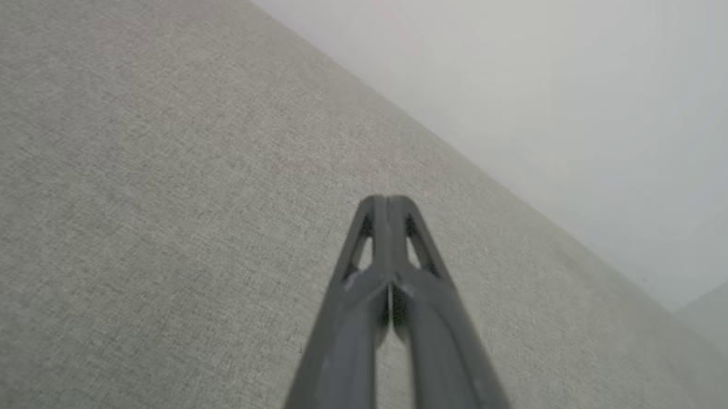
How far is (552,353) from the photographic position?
0.326 m

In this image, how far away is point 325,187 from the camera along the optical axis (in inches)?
11.80

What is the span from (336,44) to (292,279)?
0.449 m

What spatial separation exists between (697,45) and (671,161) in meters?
0.183

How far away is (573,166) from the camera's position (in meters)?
0.680

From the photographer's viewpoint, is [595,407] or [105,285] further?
[595,407]

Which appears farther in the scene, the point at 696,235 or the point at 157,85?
the point at 696,235

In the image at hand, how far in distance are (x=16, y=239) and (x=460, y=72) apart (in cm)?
53.9

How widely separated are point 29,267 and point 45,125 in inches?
3.01

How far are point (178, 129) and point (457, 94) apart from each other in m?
0.453

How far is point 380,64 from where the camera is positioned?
2.036ft

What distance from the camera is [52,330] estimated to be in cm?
17.7

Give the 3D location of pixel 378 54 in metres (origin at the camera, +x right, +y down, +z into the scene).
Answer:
(0.019, -0.209, 0.610)

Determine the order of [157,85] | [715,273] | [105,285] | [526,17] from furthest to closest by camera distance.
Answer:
[715,273] > [526,17] > [157,85] > [105,285]

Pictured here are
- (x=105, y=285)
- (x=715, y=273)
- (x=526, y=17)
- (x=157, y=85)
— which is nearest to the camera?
(x=105, y=285)

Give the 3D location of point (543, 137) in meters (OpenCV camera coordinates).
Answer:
(0.264, -0.099, 0.656)

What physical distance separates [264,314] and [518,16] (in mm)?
495

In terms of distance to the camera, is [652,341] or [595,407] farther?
[652,341]

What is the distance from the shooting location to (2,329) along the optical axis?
169 mm

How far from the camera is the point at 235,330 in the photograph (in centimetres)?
21.3

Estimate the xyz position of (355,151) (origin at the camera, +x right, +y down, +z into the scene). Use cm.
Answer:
(-0.7, -4.2, 34.8)

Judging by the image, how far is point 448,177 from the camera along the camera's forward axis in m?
0.412

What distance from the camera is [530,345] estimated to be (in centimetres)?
31.7
